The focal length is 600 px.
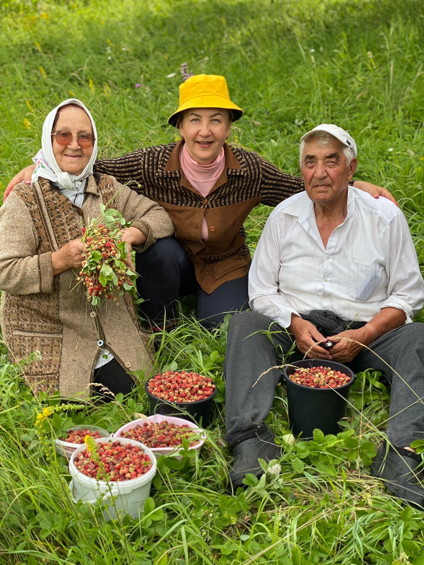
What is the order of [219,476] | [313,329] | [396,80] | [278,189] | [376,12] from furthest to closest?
[376,12]
[396,80]
[278,189]
[313,329]
[219,476]

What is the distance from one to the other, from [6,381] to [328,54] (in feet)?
16.2

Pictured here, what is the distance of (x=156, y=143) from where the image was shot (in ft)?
16.9

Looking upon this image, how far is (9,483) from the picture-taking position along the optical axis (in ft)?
7.64

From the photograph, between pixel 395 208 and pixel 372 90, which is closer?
pixel 395 208

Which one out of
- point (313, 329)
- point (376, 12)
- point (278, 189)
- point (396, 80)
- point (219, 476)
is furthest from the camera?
point (376, 12)

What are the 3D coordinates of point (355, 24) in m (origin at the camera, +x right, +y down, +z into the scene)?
(1.70, -3.06, 7.13)

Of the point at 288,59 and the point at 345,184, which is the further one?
the point at 288,59

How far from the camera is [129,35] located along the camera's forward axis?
781 cm

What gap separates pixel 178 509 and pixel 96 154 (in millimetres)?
1748

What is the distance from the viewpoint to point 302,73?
19.5ft

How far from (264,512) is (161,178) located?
1.90 metres

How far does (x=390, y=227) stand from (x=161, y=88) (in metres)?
4.01

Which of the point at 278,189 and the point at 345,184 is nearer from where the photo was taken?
the point at 345,184

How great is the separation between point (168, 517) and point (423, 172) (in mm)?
3181

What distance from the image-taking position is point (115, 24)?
831cm

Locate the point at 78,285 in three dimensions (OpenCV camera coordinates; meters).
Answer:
(-0.68, 0.02, 3.07)

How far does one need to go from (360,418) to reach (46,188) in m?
1.88

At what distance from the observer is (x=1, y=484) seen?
227 cm

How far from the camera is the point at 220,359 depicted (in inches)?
127

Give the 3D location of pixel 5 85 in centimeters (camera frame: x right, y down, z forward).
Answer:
(-233, -222, 680)

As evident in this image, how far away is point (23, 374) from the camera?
290 centimetres

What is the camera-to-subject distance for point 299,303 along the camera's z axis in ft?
10.3
